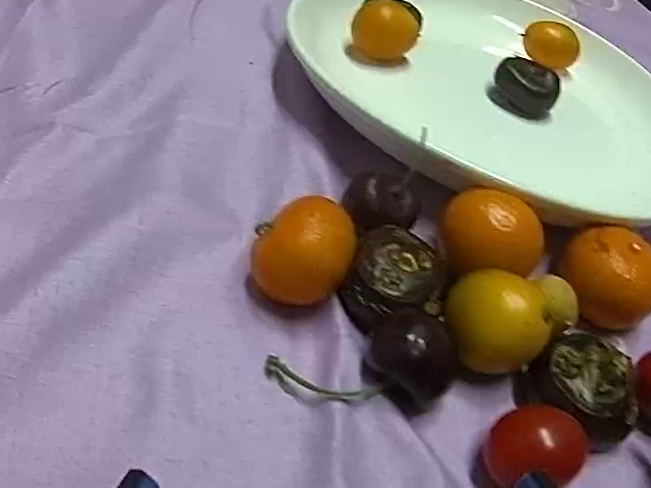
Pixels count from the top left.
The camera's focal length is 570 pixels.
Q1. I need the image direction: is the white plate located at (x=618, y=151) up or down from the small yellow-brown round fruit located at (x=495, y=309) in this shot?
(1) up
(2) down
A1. 1

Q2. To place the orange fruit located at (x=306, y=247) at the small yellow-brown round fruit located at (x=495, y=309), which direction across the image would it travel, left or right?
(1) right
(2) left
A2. 1

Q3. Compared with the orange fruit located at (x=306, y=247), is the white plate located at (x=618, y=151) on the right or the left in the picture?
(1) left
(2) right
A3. 2

